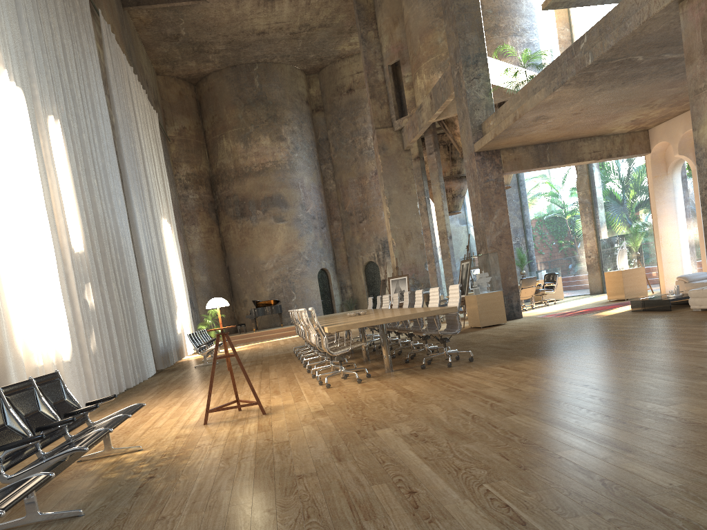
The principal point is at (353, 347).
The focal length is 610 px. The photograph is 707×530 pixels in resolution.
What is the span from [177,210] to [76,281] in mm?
16547

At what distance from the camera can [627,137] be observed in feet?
46.2

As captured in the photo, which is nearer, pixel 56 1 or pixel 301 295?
pixel 56 1

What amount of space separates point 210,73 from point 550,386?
2528cm

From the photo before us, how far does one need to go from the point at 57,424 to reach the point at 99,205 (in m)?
8.00

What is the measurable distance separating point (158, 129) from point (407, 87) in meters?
8.94

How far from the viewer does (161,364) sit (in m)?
14.8

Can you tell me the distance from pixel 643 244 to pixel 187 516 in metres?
35.2

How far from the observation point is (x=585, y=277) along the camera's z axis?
35358 mm

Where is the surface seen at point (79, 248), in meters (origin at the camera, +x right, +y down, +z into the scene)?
(-4.23, -1.53, 9.37)

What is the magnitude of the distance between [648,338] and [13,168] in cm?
786

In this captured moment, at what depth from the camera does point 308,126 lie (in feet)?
89.5

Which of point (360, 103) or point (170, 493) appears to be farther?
point (360, 103)

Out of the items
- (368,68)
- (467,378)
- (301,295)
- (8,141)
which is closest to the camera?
(467,378)

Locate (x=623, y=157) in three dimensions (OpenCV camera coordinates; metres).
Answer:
(6.31, -4.44, 14.21)

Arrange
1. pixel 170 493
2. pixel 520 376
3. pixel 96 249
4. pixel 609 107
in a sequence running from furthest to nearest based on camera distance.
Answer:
pixel 609 107
pixel 96 249
pixel 520 376
pixel 170 493

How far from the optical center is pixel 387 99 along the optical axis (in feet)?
66.5

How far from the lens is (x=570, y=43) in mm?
18109

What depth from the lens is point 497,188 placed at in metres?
13.7

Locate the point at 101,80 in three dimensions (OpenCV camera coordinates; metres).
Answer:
(-5.48, -5.81, 13.21)

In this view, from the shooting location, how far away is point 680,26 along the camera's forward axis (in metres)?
7.83

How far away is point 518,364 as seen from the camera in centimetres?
701

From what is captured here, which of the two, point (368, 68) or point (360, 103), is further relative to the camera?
point (360, 103)
